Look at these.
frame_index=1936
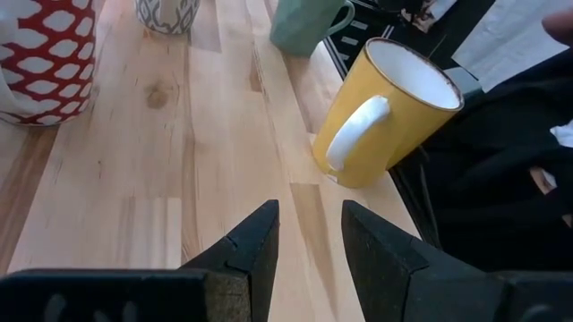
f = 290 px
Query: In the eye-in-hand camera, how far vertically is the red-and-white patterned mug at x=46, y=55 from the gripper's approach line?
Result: up 58 millimeters
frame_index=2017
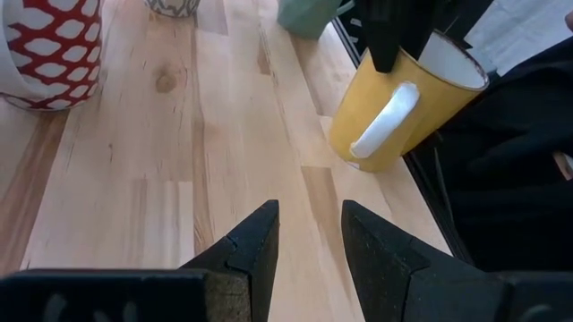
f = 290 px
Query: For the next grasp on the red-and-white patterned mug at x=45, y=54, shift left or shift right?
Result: left
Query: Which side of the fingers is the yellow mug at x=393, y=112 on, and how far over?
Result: right 66 millimeters
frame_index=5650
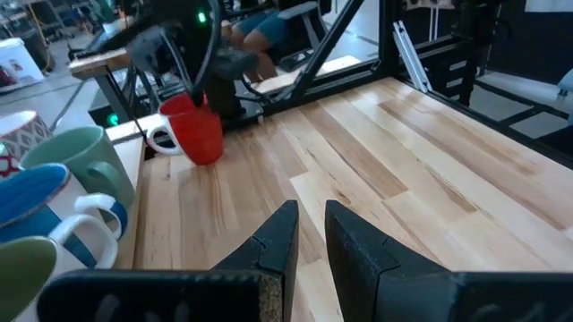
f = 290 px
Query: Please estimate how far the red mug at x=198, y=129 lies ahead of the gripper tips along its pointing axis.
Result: 348 millimeters
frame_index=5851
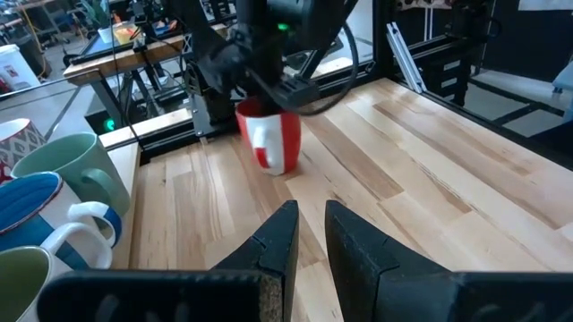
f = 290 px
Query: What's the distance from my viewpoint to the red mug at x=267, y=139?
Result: 393 millimeters
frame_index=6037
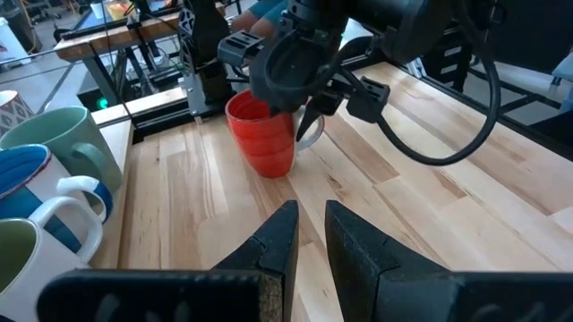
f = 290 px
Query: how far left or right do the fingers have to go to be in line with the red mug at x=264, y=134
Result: left 39 millimeters
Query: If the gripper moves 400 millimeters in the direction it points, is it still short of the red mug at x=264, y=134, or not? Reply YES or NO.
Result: NO
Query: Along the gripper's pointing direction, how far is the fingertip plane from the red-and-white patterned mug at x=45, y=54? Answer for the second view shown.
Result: 82 millimeters
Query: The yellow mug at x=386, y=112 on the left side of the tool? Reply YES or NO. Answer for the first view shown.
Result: NO
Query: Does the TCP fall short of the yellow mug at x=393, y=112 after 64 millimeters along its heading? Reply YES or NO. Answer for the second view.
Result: YES
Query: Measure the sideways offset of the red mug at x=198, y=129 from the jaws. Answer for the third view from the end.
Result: left 153 millimeters
